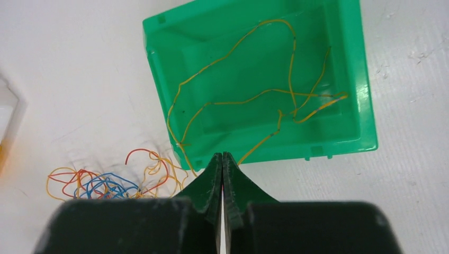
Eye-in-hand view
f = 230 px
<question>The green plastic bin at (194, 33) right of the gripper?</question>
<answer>Nope.</answer>
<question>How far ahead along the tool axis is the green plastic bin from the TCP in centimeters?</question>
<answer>11.0 centimetres.</answer>
